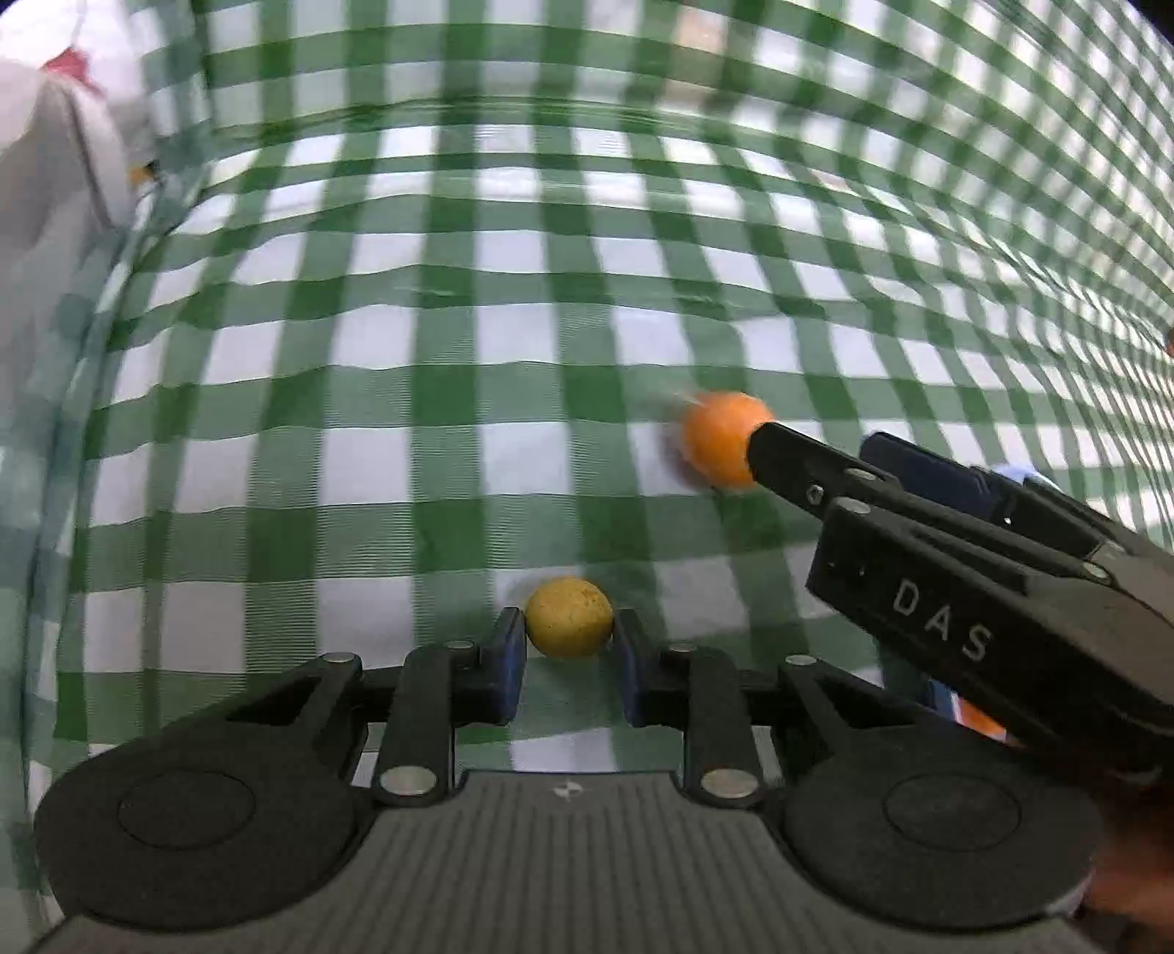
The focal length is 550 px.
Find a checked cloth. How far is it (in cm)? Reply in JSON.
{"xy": [425, 286], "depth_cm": 22.8}
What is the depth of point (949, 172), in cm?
34.9
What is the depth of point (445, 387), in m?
0.209
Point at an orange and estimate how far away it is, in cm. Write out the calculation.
Location: (719, 422)
Edge pixels: (709, 481), (736, 392)
Apparent size = √((736 − 709)² + (481 − 392)²) = 93 px
Physical size ≈ 3.6 cm
Depth = focal length × physical size ÷ apparent size = 550 × 3.6 ÷ 93 = 21.3 cm
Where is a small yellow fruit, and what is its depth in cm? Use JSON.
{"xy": [569, 610], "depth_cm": 14.4}
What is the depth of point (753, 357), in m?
0.244
